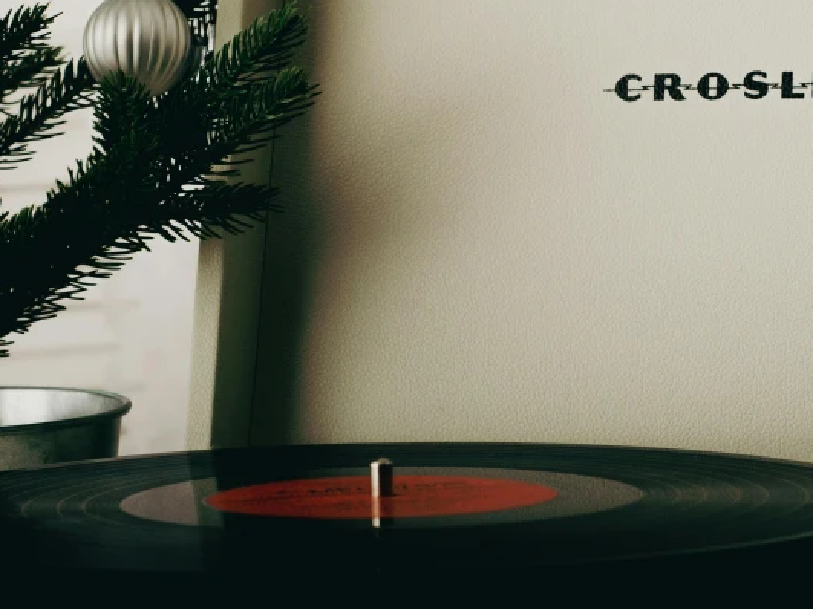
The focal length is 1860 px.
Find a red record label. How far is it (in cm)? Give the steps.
Pixel: (383, 507)
Edges: (205, 501), (555, 495)
Size in pixels = sqrt((555 - 205)^2 + (501 - 495)^2) = 350 px
Actual size: about 10.2 cm
Distance from the camera = focal length * actual size / size in pixels = 1860 * 10.2 / 350 = 54.2 cm
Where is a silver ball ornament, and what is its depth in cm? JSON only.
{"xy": [138, 34], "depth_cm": 70.3}
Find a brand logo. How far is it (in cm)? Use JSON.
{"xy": [747, 84], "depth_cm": 68.4}
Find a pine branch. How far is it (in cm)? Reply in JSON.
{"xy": [140, 181], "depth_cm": 66.0}
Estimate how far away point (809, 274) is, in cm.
67.1
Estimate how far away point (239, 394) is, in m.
0.69
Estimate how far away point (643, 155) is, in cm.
69.1
